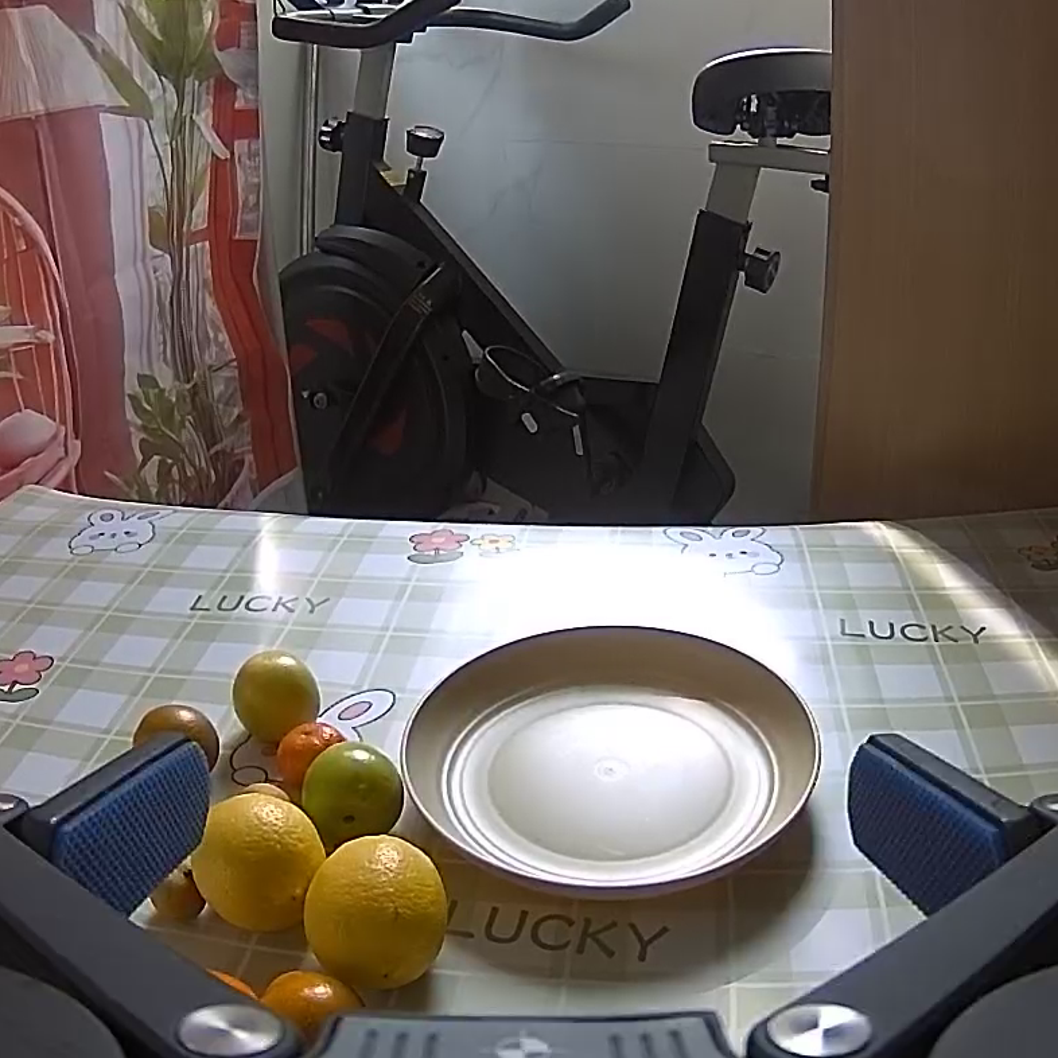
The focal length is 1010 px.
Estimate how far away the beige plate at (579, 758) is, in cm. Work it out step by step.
Real size ≈ 18.9 cm
Edge pixels: (403, 761), (817, 761)
Size in pixels = 817 − 403 = 414 px
Depth = focal length × real size / size in pixels = 1010 × 18.9 / 414 = 46.1 cm
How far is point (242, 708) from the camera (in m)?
0.485
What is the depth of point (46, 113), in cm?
88.4
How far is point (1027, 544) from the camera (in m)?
0.650
